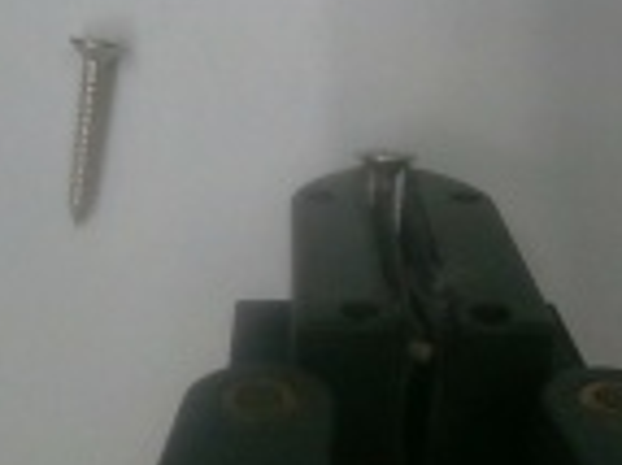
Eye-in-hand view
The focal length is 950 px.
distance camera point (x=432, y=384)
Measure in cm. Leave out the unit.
7.8
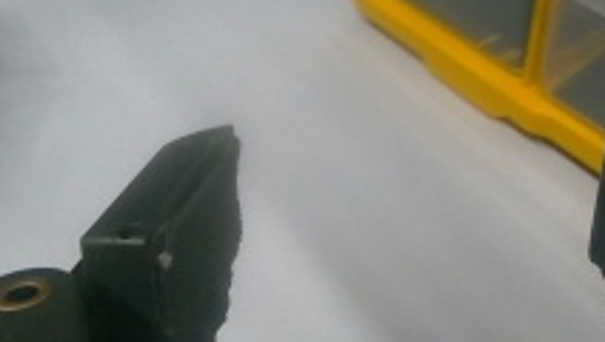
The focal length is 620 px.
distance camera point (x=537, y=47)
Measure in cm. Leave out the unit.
27.5
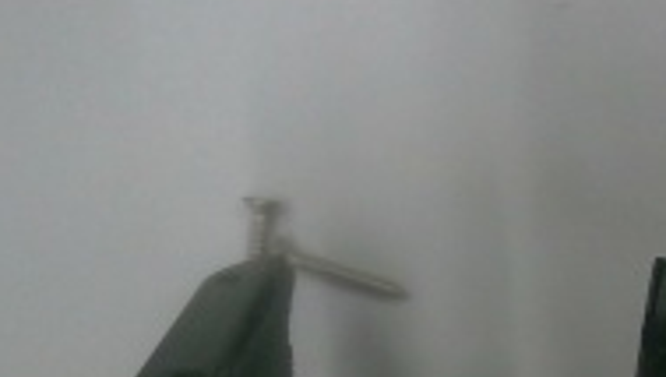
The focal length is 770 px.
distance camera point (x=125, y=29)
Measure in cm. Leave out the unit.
14.1
